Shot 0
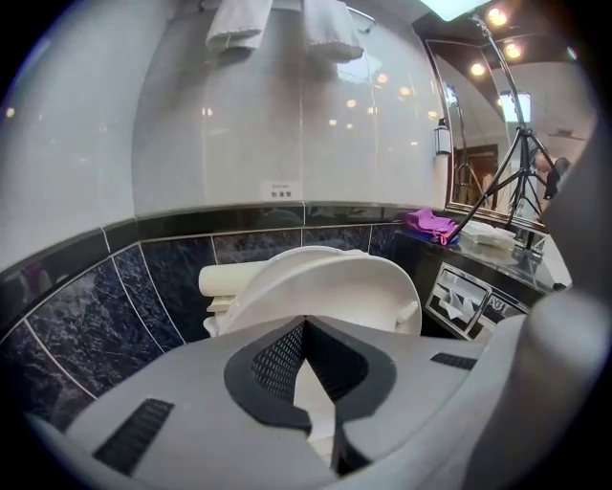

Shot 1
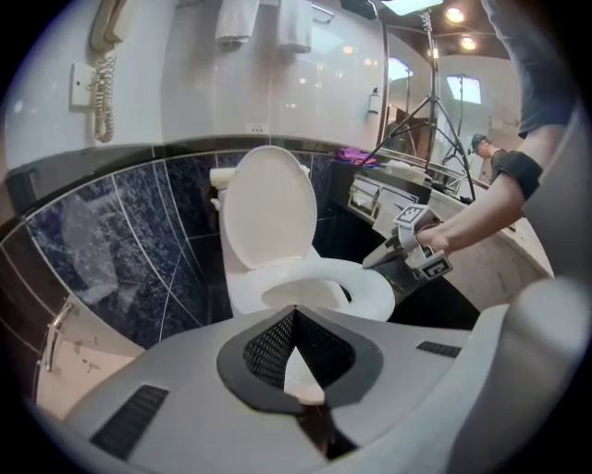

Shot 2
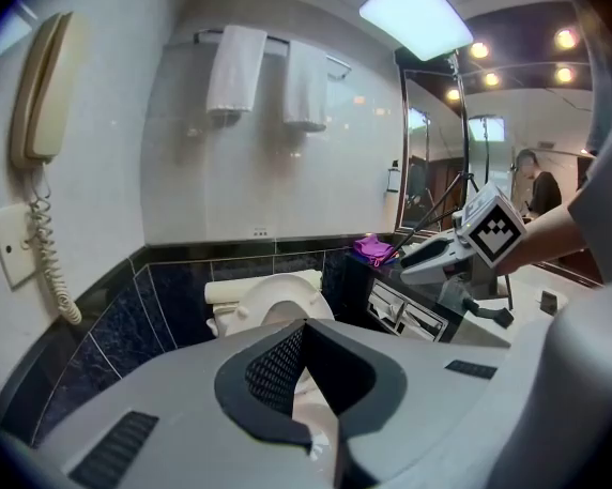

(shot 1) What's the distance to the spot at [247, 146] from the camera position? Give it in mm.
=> around 536 millimetres
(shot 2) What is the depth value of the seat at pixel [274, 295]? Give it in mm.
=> around 432 millimetres
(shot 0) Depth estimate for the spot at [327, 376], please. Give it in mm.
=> around 77 millimetres
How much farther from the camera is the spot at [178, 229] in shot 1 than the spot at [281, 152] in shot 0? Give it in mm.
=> 253 millimetres
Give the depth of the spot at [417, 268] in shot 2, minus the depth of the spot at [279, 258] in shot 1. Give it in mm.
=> -351 millimetres
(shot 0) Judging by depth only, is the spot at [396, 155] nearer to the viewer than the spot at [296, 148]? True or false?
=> false
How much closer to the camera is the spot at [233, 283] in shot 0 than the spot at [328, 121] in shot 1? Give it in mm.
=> 299 millimetres
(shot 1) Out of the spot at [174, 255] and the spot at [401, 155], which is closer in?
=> the spot at [174, 255]
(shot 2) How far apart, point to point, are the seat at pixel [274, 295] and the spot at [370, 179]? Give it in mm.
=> around 667 millimetres
